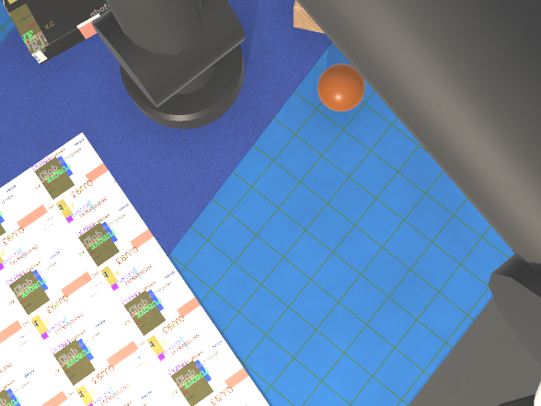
Could you check if the ball seen at [340, 87] is closer to the camera than 300 millimeters? -> No
In this image, which is closer: the spot at [452, 174] or the spot at [253, 25]? -> The spot at [452, 174]
How far does the box seen at [52, 13] lie from the point of view of this shot? -> 721 millimeters
Roughly how far is the ball seen at [340, 87] from the spot at [158, 341] in the actual scene? -> 268 millimeters
Between the spot at [231, 105] and the box seen at [52, 13], how far is it? -> 179 millimeters
